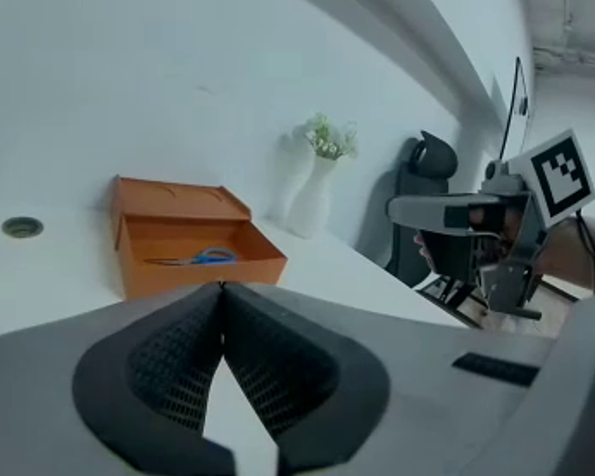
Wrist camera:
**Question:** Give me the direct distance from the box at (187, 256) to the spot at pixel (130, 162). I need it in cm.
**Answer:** 22.2 cm

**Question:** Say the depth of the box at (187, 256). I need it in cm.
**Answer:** 45.6 cm

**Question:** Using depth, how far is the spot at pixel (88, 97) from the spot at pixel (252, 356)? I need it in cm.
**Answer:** 49.6 cm

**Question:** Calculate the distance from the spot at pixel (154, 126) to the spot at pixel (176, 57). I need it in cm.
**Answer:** 15.0 cm

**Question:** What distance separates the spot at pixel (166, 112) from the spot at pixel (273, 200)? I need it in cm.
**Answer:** 39.1 cm

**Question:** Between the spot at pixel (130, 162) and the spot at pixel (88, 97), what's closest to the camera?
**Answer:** the spot at pixel (88, 97)

